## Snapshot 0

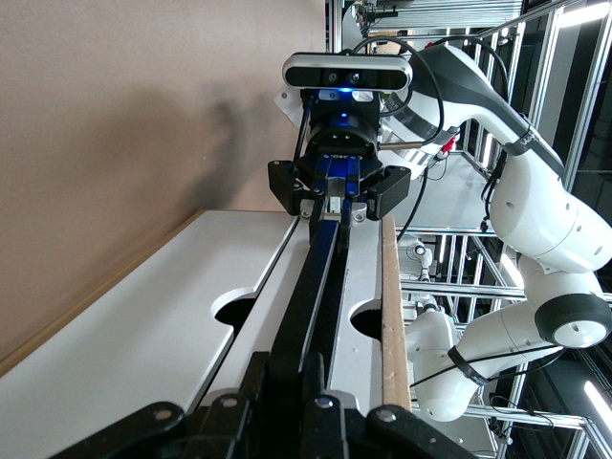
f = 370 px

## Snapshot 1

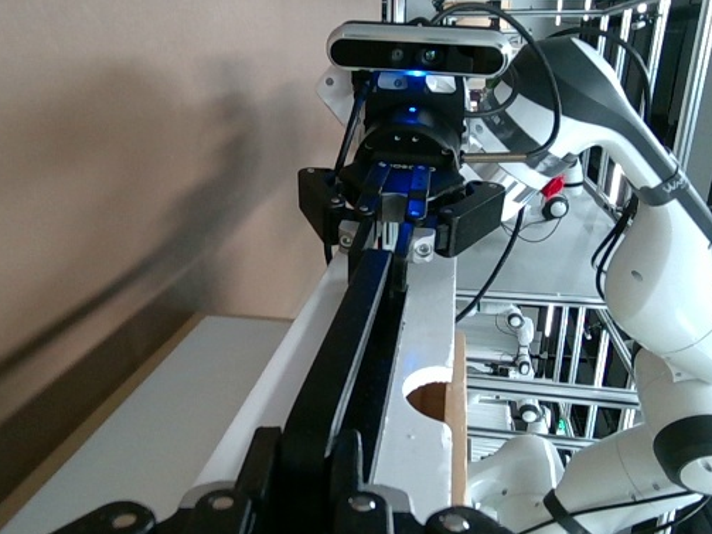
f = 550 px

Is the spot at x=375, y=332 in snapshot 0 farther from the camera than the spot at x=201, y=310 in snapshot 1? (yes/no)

no

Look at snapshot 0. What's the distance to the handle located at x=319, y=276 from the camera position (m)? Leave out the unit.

0.200

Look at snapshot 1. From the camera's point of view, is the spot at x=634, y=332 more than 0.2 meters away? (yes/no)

yes

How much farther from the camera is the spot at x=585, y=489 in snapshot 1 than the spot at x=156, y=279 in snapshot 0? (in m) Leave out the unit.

0.501

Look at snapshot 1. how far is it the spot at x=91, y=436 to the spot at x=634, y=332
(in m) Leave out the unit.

0.487

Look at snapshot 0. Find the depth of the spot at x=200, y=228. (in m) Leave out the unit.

0.353

